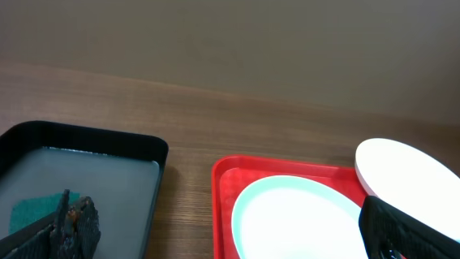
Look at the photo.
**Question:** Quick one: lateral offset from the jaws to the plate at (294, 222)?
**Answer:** right by 8.0 centimeters

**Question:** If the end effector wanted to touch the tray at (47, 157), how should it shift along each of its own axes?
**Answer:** left by 22.8 centimeters / down by 11.7 centimeters / forward by 20.1 centimeters

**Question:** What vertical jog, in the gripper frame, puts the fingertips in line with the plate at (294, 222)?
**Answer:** down by 18.4 centimeters

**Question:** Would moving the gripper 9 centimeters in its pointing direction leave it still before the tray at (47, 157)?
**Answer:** yes

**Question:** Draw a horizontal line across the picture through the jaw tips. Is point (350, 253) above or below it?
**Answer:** below

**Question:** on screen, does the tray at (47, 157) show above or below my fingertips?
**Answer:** above

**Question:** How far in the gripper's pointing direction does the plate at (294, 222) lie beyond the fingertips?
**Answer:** 16.2 centimeters

